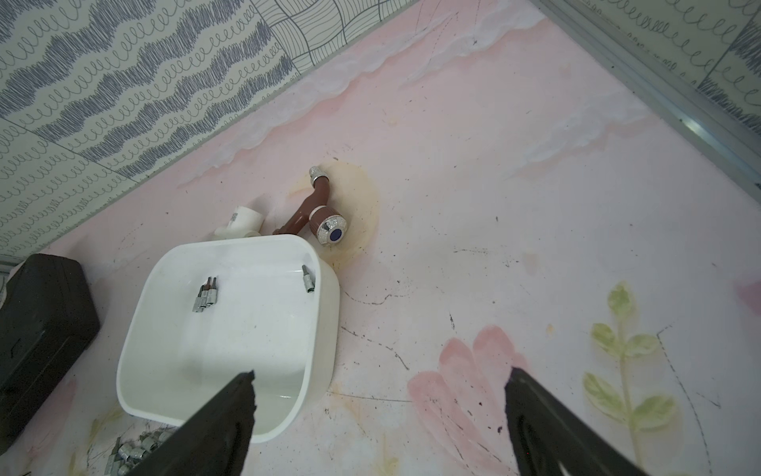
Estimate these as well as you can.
| remaining TCP advance to the white pipe fitting located at 243,220 | 250 millimetres |
| the brown tap located at 319,210 left/right of gripper | left |
| fingertips → the storage box located at 321,321 | 150 millimetres |
| the white pipe fitting located at 243,220 horizontal side vs hand | left |
| jaw tips to the brown tap located at 319,210 forward along the tool axis | 219 millimetres |
